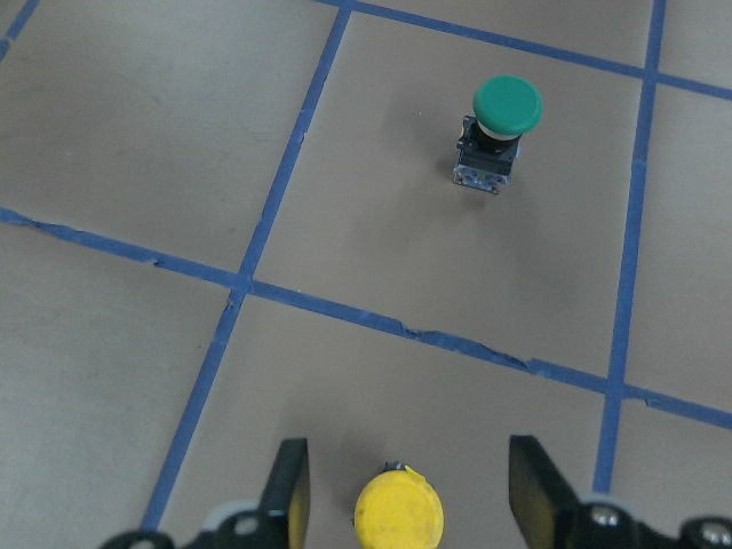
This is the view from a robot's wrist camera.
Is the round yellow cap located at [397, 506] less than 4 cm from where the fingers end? No
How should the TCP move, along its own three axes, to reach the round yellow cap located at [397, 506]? Right by 0.1 cm, then down by 5.0 cm, then forward by 6.4 cm
